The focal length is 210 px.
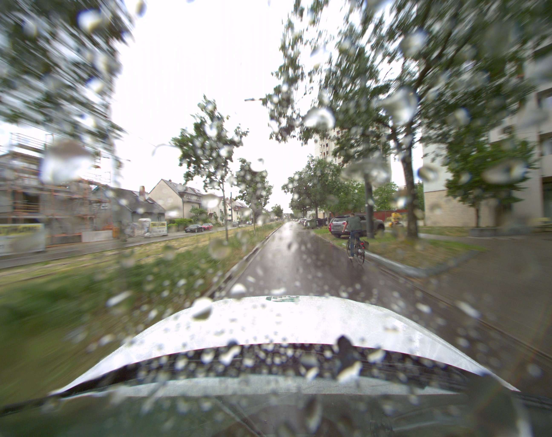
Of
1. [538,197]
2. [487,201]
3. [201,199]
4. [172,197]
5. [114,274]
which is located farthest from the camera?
[201,199]

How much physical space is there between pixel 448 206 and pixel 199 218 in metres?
46.2

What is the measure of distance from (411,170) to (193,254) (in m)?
8.40

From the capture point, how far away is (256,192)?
653 inches

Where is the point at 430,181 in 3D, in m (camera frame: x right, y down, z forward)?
(13.34, -3.09, 18.28)

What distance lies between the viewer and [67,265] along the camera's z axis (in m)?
8.82

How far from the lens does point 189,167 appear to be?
8227mm

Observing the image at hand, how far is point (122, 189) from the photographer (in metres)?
36.8

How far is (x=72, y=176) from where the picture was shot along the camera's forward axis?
24.4 meters

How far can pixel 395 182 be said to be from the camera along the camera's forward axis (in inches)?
1347

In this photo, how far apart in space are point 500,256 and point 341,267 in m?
4.66

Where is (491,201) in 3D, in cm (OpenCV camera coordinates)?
(1440, -105, 1408)

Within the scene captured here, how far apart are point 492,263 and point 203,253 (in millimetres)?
8915

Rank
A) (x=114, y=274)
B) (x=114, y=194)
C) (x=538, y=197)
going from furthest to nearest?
1. (x=114, y=194)
2. (x=538, y=197)
3. (x=114, y=274)

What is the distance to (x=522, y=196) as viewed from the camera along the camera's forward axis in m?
13.1

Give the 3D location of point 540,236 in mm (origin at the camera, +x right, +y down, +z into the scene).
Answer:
(11725, 838, 9280)

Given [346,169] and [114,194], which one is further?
[114,194]

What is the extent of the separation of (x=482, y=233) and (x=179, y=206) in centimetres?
5028

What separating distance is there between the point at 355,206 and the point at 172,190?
132 ft

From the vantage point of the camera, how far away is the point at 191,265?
4.98 meters

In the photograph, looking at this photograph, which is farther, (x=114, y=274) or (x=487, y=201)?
(x=487, y=201)

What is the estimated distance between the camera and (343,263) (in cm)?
659

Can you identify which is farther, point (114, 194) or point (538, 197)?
point (114, 194)
